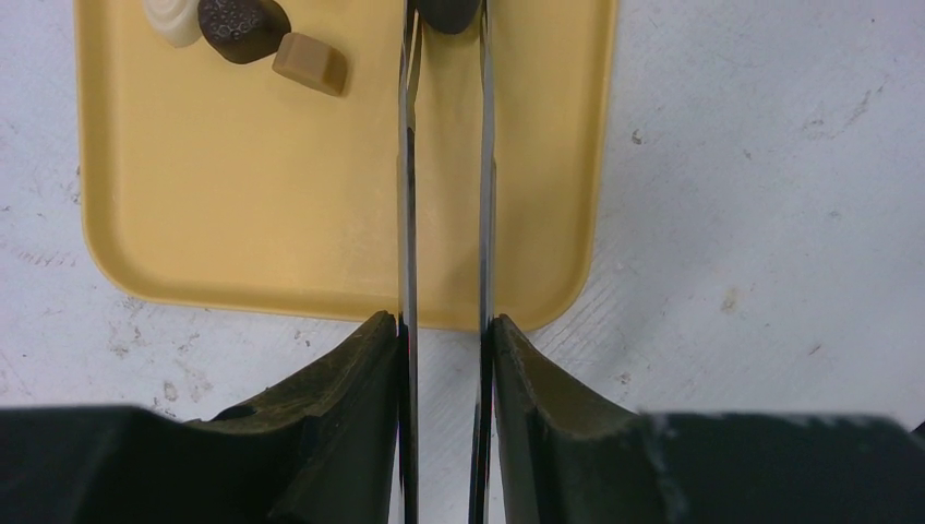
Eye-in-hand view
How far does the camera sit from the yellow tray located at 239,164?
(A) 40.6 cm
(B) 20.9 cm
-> (B)
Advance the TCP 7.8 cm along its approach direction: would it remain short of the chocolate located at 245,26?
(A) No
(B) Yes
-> (B)
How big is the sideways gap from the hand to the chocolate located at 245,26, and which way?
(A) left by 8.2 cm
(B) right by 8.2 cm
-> (A)
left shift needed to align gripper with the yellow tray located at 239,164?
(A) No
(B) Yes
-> (B)
